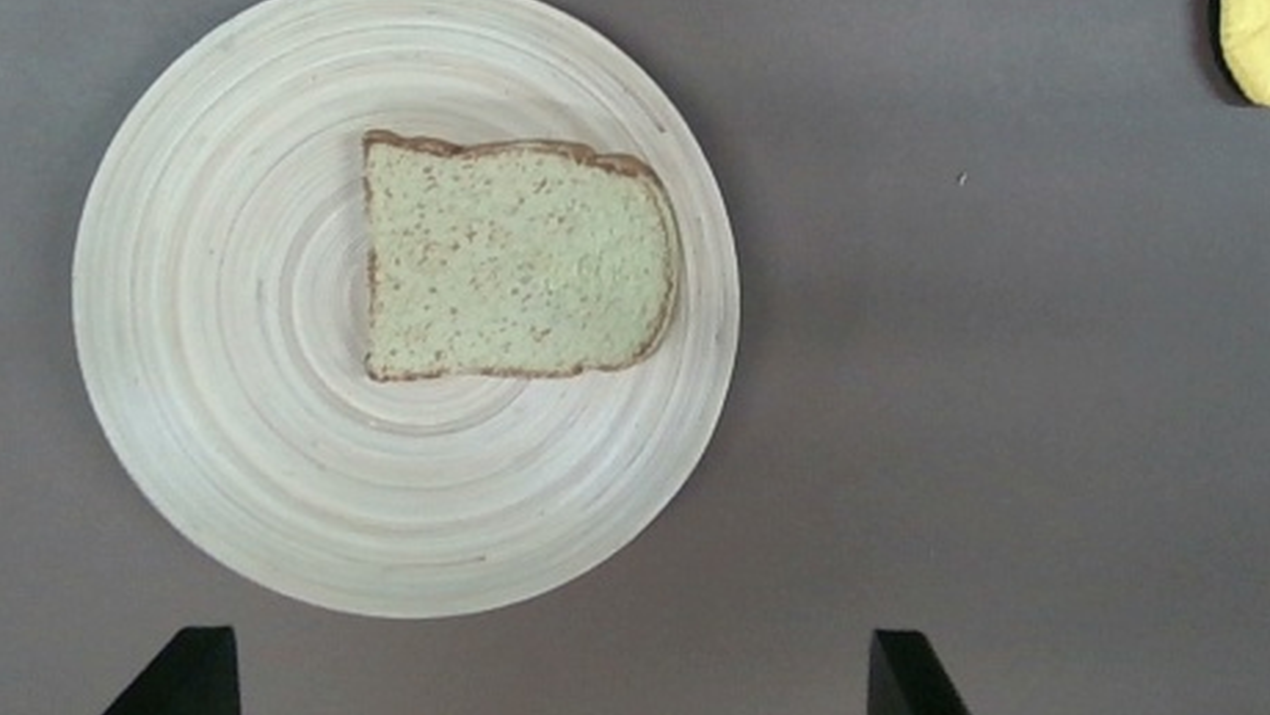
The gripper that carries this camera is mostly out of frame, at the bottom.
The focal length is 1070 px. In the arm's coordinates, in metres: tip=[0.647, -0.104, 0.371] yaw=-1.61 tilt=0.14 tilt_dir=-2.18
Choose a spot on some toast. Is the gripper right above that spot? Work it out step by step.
Toast: at (517, 258)
Where the gripper would land: (515, 305)
Offset right in the picture ≈ 0.002 m
Offset up in the picture ≈ 0.022 m
Picture right, in the arm's axes = (cos(yaw), sin(yaw)) = (cos(-1.61), sin(-1.61)) = (-0.039, -0.999)
Picture up, in the arm's axes = (-sin(yaw), cos(yaw)) = (0.999, -0.039)
Move = offset right * picture right + offset up * picture up = 0.002 * (-0.039, -0.999) + 0.022 * (0.999, -0.039) = (0.022, -0.003) m
Goal = tip + move = (0.647, -0.104) + (0.022, -0.003) = (0.669, -0.107) m
Distance to move = sqrt(0.022^2 + (-0.003)^2) = 0.022 m
Lined up (within 0.02 m)? 0.022 >= 0.02, so no
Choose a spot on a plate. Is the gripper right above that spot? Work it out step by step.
Plate: at (230, 307)
Where the gripper would land: (515, 305)
Offset right in the picture ≈ -0.133 m
Offset up in the picture ≈ 0.000 m
Picture right, in the arm's axes = (cos(yaw), sin(yaw)) = (cos(-1.61), sin(-1.61)) = (-0.039, -0.999)
Picture up, in the arm's axes = (-sin(yaw), cos(yaw)) = (0.999, -0.039)
Move = offset right * picture right + offset up * picture up = -0.133 * (-0.039, -0.999) + 0.000 * (0.999, -0.039) = (0.005, 0.133) m
Goal = tip + move = (0.647, -0.104) + (0.005, 0.133) = (0.652, 0.029) m
Distance to move = sqrt(0.005^2 + 0.133^2) = 0.133 m
Lined up (within 0.02 m)? 0.133 >= 0.02, so no
